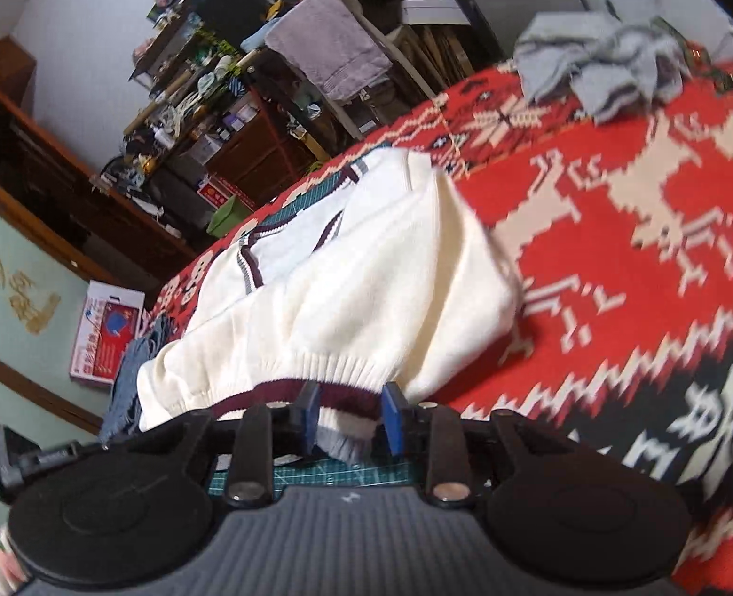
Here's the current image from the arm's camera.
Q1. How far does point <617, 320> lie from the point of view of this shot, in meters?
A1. ~0.151 m

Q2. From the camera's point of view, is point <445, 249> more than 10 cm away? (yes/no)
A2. Yes

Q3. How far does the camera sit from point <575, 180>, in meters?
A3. ~0.213 m

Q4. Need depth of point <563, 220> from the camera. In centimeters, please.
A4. ~20.5 cm

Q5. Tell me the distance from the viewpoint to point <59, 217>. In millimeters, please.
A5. ~2091 mm

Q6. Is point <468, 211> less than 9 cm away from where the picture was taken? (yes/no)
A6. No

